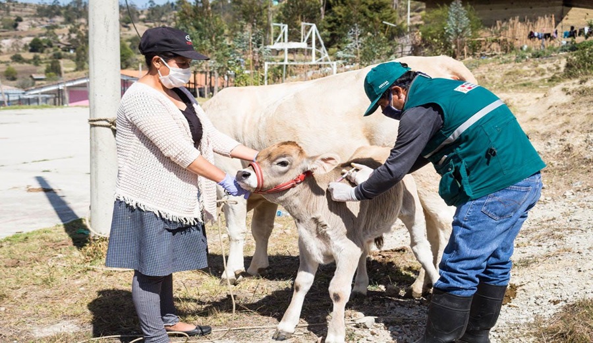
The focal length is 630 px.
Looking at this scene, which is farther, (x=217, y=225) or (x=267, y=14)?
(x=267, y=14)

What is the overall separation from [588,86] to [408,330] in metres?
11.1

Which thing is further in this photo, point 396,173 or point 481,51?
point 481,51

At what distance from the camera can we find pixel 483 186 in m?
4.02

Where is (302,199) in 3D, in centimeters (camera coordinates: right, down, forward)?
(4, 21, 483)

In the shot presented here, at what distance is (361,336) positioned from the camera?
5.02 m

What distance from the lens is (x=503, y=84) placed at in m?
18.2

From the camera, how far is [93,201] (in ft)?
24.4

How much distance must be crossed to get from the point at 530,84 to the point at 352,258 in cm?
1445

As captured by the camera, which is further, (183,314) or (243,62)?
(243,62)

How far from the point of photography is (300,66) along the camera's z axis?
1233 inches

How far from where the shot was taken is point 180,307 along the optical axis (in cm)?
582

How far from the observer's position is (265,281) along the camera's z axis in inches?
263

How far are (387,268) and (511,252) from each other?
8.95ft

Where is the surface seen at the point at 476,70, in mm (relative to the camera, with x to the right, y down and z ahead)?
(6129, -3440, 21500)

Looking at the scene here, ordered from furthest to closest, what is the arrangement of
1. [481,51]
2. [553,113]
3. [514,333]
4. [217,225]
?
[481,51] → [553,113] → [217,225] → [514,333]

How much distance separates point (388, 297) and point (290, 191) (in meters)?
1.91

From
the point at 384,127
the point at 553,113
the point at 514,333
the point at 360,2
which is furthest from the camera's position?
the point at 360,2

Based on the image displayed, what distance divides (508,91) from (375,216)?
13.2 m

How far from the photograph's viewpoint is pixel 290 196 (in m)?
4.80

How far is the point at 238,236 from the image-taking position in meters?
6.96

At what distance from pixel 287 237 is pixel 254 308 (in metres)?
2.73

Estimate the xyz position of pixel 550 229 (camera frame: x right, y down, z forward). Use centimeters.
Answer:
(290, 67, 721)
